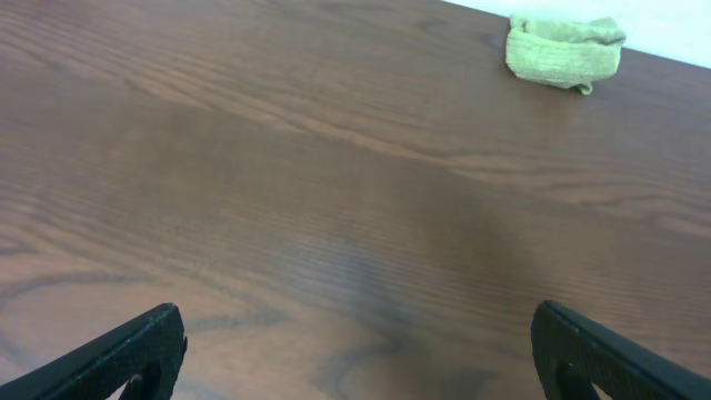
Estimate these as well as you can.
1. Of the spot at (360, 283) and the spot at (108, 81), is the latter farther from the camera?
Yes.
2. Of the spot at (47, 103) and the spot at (319, 55), is the latter farther from the camera?
Yes.
3. Of the spot at (558, 72) and the spot at (590, 303), is the latter farther from the camera?
No.
